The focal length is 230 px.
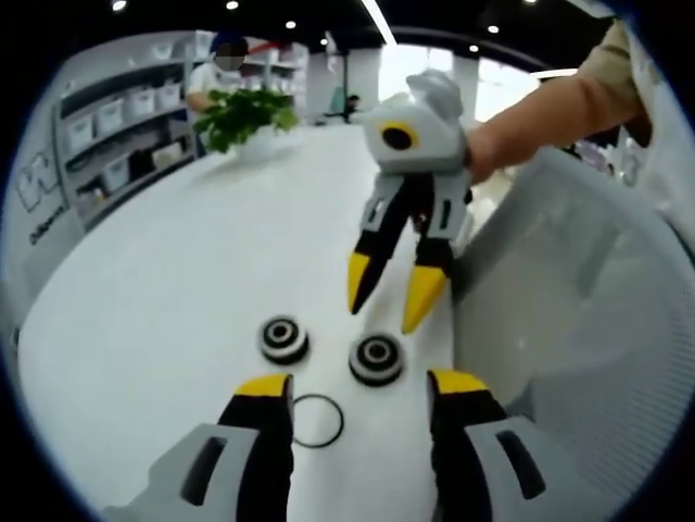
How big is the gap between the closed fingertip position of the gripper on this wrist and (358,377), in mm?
55

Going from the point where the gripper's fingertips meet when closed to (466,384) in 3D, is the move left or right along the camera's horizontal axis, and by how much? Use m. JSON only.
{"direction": "right", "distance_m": 0.045}

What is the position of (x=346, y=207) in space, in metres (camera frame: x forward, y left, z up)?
(0.389, 0.014, 0.105)

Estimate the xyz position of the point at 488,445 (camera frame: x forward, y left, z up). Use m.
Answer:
(0.045, -0.039, -0.052)

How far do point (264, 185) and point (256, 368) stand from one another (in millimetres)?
453

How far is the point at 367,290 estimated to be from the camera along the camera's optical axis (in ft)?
0.609

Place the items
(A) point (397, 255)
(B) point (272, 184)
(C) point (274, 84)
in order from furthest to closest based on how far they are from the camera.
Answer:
(C) point (274, 84)
(B) point (272, 184)
(A) point (397, 255)

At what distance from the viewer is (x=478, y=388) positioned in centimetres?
7.9

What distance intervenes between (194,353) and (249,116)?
68.5cm

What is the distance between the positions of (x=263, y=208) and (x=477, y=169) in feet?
1.183

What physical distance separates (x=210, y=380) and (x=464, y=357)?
252 mm

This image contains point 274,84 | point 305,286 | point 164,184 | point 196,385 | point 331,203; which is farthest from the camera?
point 274,84

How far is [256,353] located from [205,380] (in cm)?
5.7

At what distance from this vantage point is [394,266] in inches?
10.66

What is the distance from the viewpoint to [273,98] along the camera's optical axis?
553 mm

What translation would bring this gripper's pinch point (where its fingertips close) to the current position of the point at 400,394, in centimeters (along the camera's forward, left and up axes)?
(4.3, -3.1, -3.9)

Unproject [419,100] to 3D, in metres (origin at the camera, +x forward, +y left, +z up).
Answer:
(0.125, -0.044, 0.116)

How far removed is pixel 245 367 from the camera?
0.566 ft

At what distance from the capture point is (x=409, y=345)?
19.2cm

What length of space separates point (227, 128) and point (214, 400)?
0.752 meters

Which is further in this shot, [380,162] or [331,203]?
[331,203]

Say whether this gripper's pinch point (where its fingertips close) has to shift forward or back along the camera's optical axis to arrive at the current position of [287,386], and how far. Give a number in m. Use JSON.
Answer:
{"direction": "back", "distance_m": 0.024}

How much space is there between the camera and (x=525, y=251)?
7.45 inches

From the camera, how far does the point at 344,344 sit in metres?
0.194

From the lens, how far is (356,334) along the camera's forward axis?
0.202m

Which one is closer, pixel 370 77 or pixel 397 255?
pixel 397 255
